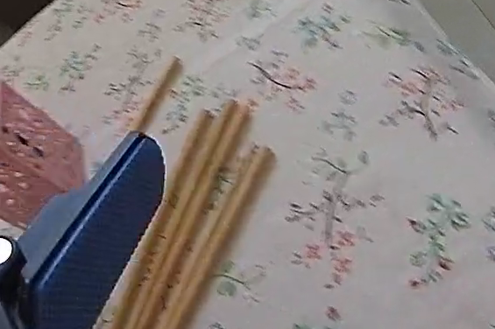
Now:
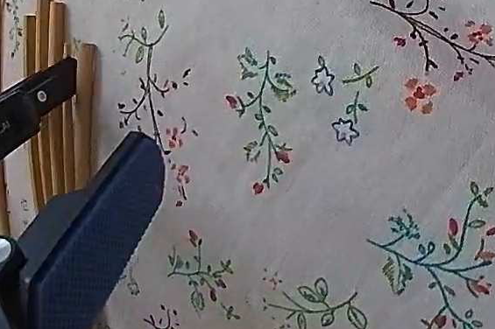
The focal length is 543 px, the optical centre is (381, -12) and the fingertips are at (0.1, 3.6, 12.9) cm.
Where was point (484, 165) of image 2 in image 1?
out of view
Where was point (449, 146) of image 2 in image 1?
out of view
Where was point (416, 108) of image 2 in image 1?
out of view
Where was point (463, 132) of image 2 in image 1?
out of view
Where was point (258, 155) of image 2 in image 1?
[423, 262]
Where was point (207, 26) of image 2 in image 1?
[403, 171]
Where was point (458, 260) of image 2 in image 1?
out of view
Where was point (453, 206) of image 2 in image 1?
out of view
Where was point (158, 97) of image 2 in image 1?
[341, 208]
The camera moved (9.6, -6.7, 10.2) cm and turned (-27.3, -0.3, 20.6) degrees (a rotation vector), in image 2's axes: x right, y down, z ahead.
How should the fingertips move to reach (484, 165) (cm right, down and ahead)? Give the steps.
In image 1: out of view, so can't triangulate
Depth: about 15.5 cm
Right of the camera: about 3.1 cm
Down from the camera: about 5.3 cm
Offset = (right, down, depth) - fingertips = (3.1, 5.3, 15.5) - (0.1, 3.6, 12.9) = (3.0, 1.7, 2.6) cm
Between the fingers? no
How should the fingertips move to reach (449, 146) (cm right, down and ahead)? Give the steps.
In image 1: out of view, so can't triangulate
Depth: about 16.0 cm
Right of the camera: about 2.1 cm
Down from the camera: about 4.8 cm
Offset = (right, down, depth) - fingertips = (2.1, 4.8, 16.0) - (0.1, 3.6, 12.9) = (2.0, 1.2, 3.1) cm
Between the fingers? no
